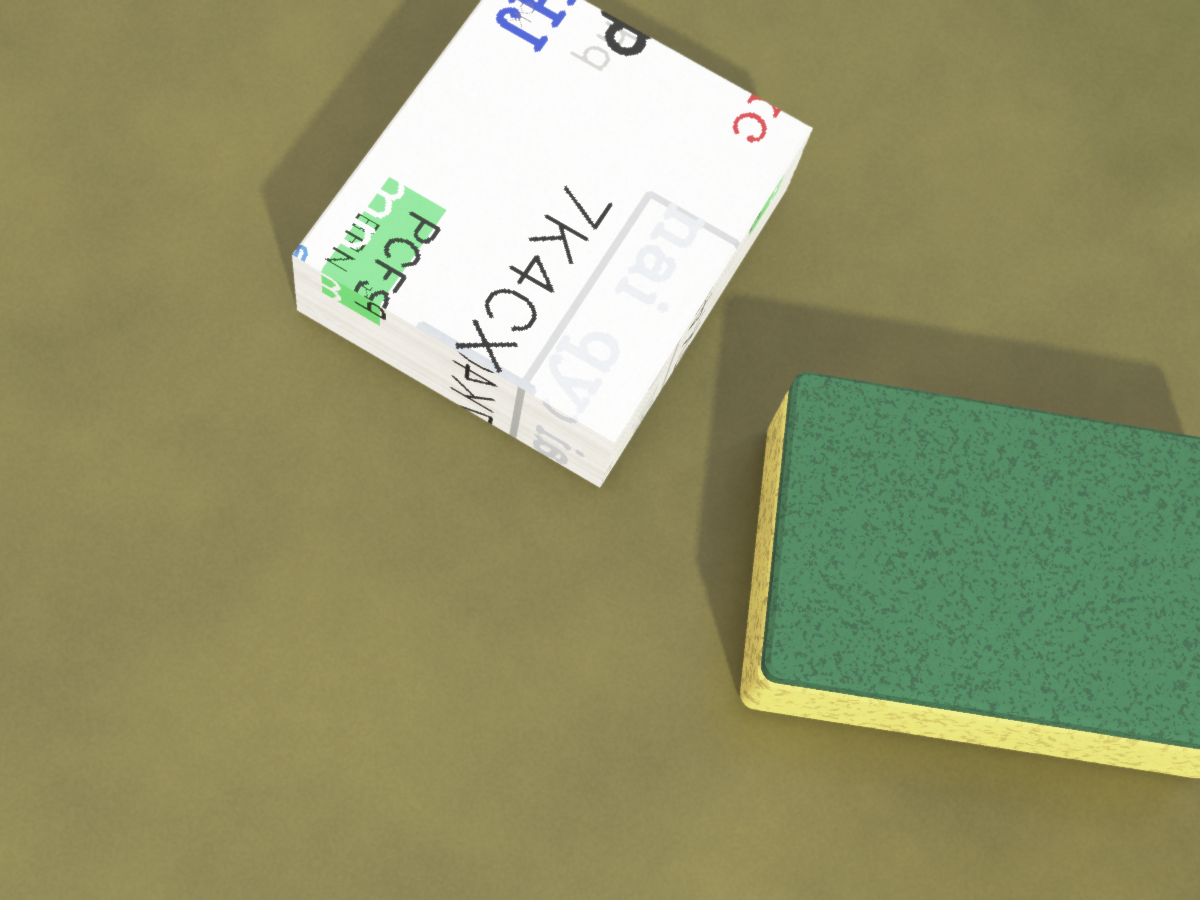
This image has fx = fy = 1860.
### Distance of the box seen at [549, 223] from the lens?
14.8in

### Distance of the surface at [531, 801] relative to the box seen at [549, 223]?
4.5in

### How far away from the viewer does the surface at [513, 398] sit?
14.5in

